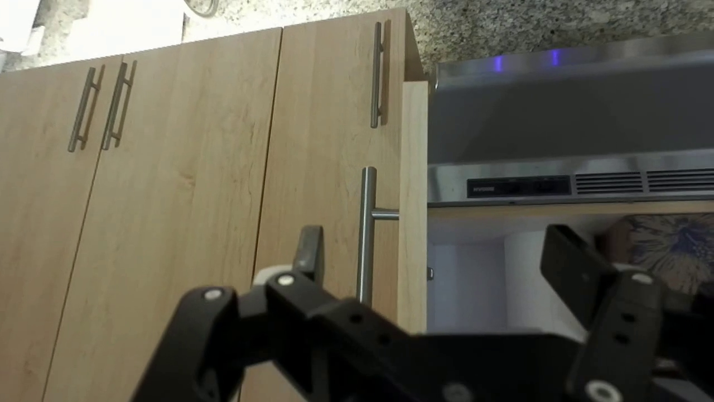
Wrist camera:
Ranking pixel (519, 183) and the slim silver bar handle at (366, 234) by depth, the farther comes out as pixel (519, 183).
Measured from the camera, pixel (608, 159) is 57.9cm away.
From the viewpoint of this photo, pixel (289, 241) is 68.3cm away.
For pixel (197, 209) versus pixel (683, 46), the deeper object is pixel (197, 209).
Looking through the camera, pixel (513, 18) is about 100.6cm away.
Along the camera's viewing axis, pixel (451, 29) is 104.2cm out.
